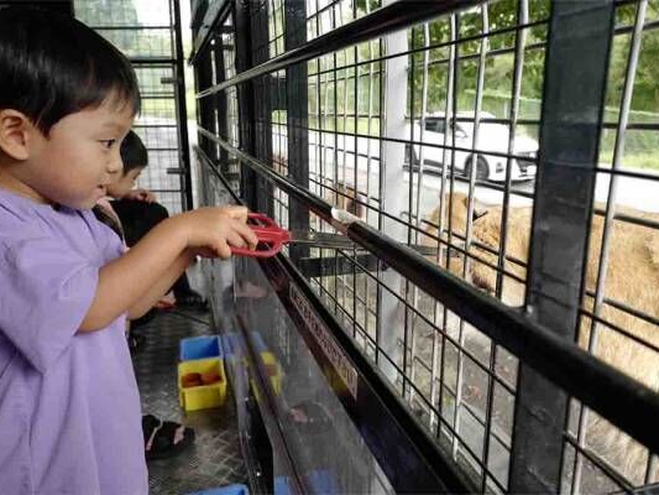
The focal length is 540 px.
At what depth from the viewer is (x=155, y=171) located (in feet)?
14.3

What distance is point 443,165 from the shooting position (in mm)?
933

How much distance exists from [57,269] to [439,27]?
1001mm

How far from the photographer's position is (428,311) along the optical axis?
1446 millimetres

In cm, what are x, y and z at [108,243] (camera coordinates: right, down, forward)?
(-41, -1, 100)

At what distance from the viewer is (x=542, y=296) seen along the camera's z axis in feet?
1.31

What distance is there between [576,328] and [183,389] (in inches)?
80.6

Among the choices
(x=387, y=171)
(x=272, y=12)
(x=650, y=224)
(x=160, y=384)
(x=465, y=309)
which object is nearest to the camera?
(x=465, y=309)

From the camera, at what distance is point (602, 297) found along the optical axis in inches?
22.6

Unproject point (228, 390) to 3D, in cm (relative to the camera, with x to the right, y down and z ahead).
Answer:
(-44, 63, 235)

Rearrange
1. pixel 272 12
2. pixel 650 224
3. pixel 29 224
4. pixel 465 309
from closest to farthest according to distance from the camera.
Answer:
pixel 465 309 < pixel 650 224 < pixel 29 224 < pixel 272 12

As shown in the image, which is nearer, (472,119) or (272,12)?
(472,119)

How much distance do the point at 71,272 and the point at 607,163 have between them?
743mm

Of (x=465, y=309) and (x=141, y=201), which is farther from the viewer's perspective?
(x=141, y=201)

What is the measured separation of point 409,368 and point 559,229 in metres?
0.85

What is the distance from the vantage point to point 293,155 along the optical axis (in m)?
1.41

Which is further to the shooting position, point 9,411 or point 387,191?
point 387,191

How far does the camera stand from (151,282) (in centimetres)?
77

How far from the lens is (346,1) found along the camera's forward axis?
1327 millimetres

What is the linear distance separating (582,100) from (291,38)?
1103 millimetres

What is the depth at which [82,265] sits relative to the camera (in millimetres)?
716

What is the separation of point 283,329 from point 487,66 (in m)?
0.66

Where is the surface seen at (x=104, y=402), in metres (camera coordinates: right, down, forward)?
(-0.38, 0.26, 0.90)
